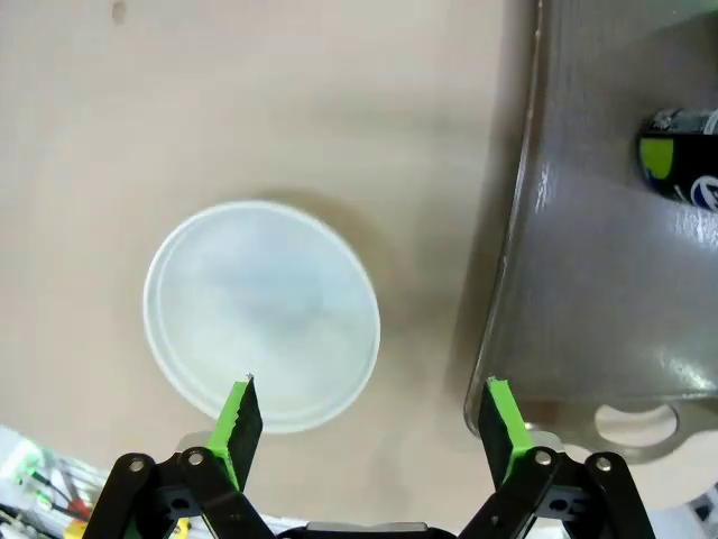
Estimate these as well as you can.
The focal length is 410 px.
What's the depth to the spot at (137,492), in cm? Roughly 7.9 centimeters from the viewpoint.
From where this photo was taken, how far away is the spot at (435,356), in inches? Looks like 9.2 inches.
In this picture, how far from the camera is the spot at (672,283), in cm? 20.7 centimeters from the camera.
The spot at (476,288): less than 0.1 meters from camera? no
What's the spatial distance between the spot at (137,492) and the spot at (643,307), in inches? About 10.6 inches, straight-line.
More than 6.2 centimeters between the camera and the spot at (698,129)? yes
